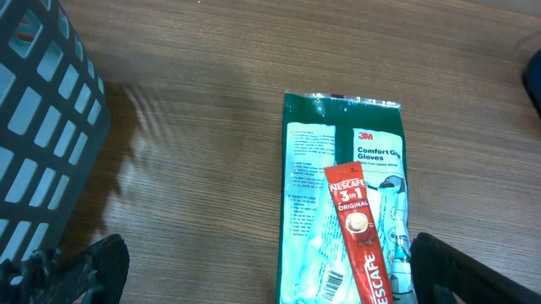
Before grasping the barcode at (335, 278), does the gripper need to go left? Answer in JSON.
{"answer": false}
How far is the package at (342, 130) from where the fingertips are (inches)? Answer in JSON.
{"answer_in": 8.6}
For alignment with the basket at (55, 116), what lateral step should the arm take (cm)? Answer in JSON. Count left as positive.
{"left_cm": 14.4}
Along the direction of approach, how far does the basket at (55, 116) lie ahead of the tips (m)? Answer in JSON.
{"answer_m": 0.102}
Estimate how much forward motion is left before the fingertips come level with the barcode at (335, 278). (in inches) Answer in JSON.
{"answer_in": 3.3}
